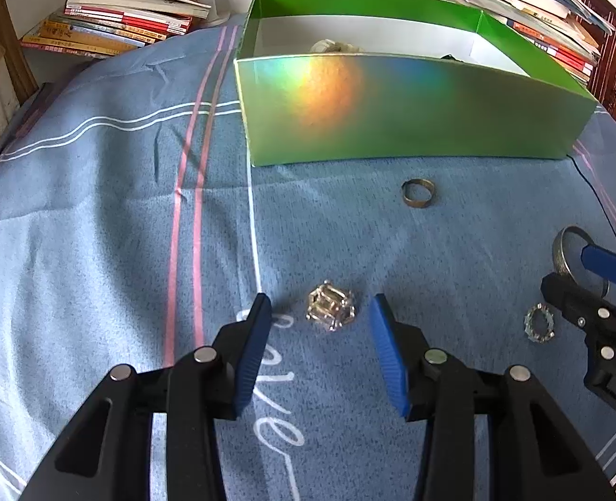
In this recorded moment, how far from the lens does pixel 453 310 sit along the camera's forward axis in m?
0.127

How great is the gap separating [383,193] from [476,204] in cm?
6.2

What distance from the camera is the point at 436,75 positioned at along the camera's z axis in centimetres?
11.8

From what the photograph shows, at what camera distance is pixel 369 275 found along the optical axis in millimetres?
138

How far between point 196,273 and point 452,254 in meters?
0.133

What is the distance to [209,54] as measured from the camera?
0.863ft

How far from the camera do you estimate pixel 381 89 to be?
0.127m

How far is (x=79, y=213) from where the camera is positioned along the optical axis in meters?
0.156

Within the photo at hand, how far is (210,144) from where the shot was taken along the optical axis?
185 mm

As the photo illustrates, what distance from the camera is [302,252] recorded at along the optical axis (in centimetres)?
14.4

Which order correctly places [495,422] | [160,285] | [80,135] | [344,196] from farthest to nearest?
1. [80,135]
2. [344,196]
3. [160,285]
4. [495,422]

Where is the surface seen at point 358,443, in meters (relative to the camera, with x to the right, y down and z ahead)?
(0.020, 0.080, 0.100)

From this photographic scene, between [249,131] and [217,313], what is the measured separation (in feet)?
0.311

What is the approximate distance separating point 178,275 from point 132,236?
4.3cm

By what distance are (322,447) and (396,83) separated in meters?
0.170

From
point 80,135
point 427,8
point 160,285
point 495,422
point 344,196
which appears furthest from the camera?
point 427,8

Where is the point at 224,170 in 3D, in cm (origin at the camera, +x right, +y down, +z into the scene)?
(-5.3, -4.9, 17.3)

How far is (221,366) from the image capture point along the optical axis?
0.077 meters

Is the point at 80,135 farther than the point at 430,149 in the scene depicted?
Yes

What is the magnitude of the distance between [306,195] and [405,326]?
0.095m

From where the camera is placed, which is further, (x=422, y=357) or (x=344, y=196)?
(x=344, y=196)

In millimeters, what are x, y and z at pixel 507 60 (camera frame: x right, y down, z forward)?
(219, -204, 212)
